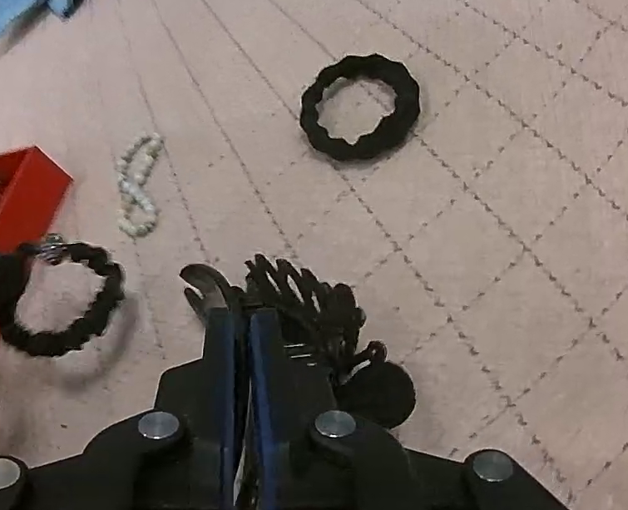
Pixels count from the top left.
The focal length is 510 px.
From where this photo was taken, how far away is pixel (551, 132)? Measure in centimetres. 16.8 centimetres
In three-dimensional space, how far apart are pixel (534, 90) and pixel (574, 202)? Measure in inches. 2.0 inches
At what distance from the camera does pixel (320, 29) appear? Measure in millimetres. 253 millimetres
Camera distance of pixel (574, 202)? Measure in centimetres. 15.4 centimetres
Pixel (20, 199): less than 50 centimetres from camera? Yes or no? Yes
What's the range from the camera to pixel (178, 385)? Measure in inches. 3.7 inches
